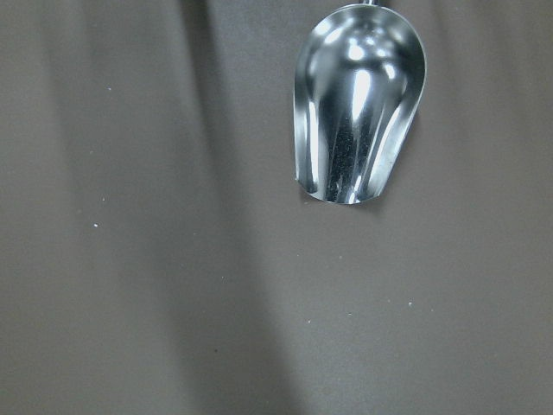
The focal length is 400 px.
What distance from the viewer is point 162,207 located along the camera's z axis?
343mm

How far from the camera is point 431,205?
12.92 inches

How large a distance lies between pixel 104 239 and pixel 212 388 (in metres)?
0.158

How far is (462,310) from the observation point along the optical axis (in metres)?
0.327

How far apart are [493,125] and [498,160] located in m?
0.028

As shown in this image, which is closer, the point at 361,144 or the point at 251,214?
the point at 361,144

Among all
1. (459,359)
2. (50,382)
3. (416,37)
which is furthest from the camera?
(50,382)

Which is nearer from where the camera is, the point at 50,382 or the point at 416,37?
the point at 416,37

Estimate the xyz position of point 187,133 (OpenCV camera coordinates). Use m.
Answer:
(-0.077, -0.062, 0.342)

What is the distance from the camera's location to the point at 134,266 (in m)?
0.345

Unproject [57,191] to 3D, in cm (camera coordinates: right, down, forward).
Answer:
(-19.3, -1.3, 34.9)

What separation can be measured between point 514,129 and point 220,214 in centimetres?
25.1

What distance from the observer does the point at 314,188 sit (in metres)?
0.322

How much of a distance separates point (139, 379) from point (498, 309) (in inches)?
12.08

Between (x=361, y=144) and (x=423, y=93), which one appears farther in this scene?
(x=423, y=93)

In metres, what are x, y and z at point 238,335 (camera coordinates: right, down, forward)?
(-0.033, 0.109, 0.339)

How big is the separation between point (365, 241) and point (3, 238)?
31.6 centimetres

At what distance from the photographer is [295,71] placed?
33.6 cm

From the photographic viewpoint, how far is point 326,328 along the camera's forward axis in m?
0.334

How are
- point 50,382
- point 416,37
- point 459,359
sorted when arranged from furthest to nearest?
point 50,382 → point 459,359 → point 416,37

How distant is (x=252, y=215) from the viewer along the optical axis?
33.8 cm

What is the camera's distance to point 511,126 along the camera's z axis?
32.4 cm

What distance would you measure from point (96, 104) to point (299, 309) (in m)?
0.249
